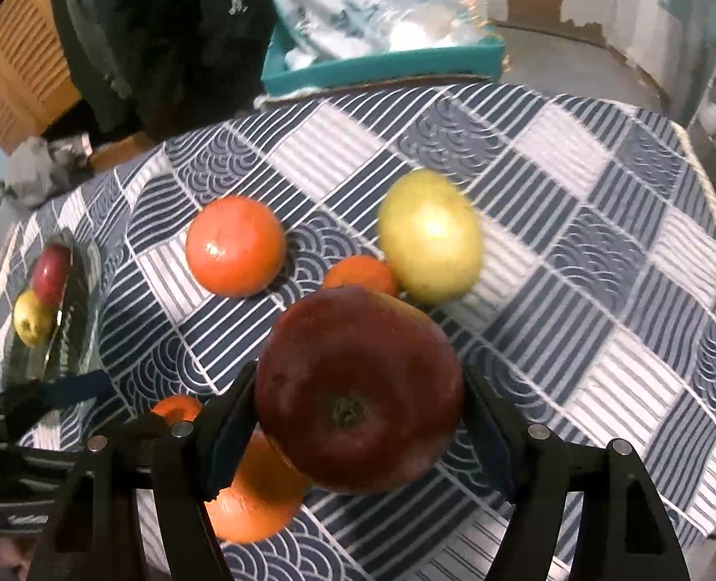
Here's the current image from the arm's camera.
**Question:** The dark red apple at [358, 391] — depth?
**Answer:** 0.078 m

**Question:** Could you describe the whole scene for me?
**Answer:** A black gripper is over a table covered with a navy and white patterned cloth, with several orange and yellow fruits lying around it. On the left is a container with a red and a yellow fruit in it. Behind the table there is a teal bin holding crumpled plastic, along with some dark fabric and a slatted wooden panel.

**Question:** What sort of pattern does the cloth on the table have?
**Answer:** It has a navy and white patchwork of diamonds filled with stripes and wave-like arcs.

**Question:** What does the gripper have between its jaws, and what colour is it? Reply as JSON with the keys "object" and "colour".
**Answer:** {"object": "round apple-like fruit", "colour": "dark red"}

